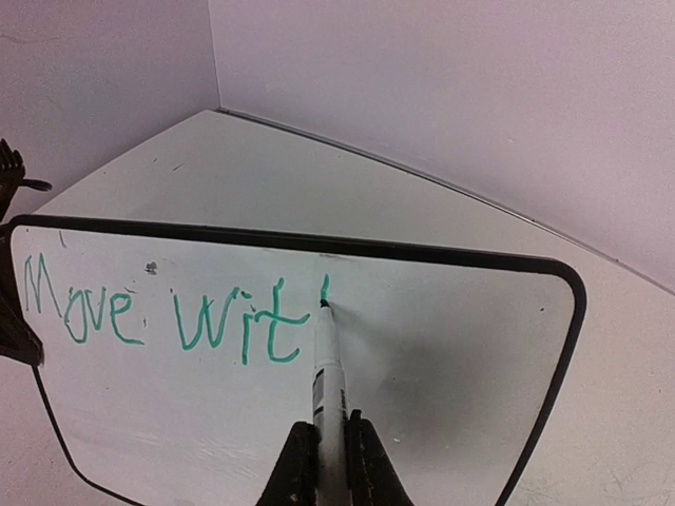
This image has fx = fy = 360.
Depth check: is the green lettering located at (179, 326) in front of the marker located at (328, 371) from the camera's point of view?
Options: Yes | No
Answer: No
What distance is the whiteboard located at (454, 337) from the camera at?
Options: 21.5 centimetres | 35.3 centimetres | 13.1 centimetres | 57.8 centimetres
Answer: 13.1 centimetres
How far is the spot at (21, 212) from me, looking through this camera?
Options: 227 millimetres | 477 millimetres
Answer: 477 millimetres
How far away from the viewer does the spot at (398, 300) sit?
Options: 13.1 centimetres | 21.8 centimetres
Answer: 13.1 centimetres
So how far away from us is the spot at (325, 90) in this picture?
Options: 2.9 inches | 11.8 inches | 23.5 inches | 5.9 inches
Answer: 23.5 inches
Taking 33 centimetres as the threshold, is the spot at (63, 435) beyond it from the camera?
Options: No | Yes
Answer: No
